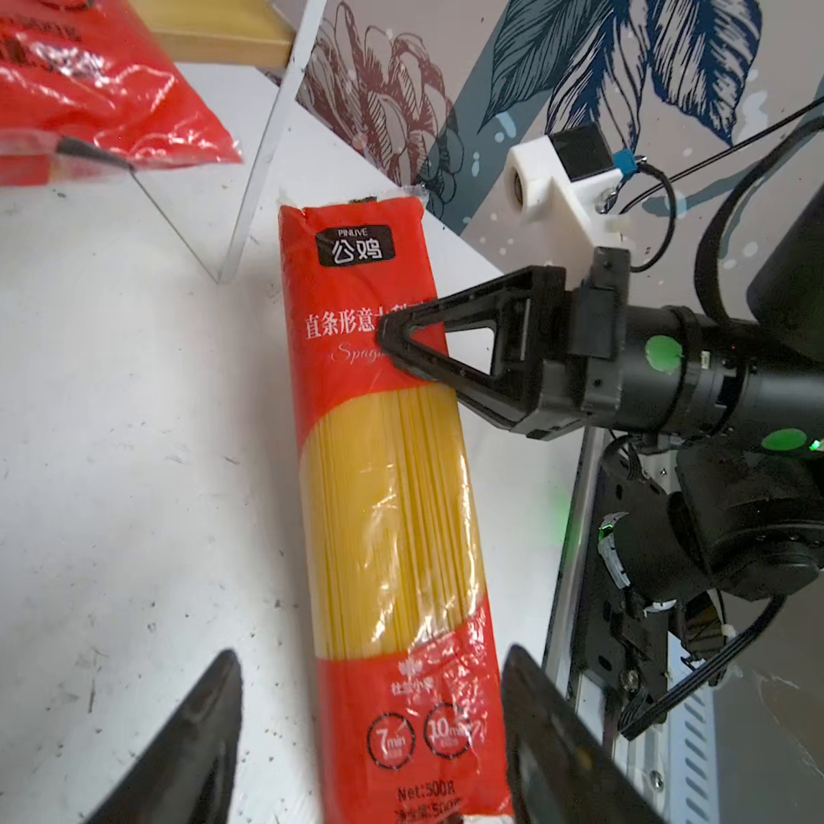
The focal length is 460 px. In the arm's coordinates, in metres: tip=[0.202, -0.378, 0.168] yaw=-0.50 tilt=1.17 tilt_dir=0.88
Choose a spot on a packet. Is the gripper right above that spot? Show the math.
Packet: at (391, 500)
Spot straight below the gripper: (221, 734)
Offset right in the picture ≈ 0.048 m
Offset up in the picture ≈ 0.080 m
Picture right, in the arm's axes = (cos(yaw), sin(yaw)) = (cos(-0.50), sin(-0.50)) = (0.878, -0.479)
Picture up, in the arm's axes = (-sin(yaw), cos(yaw)) = (0.479, 0.878)
Move = offset right * picture right + offset up * picture up = 0.048 * (0.878, -0.479) + 0.080 * (0.479, 0.878) = (0.080, 0.047) m
Goal = tip + move = (0.202, -0.378) + (0.080, 0.047) = (0.282, -0.331) m
Distance to move = sqrt(0.080^2 + 0.047^2) = 0.093 m
Lined up (within 0.02 m)? 0.093 >= 0.02, so no
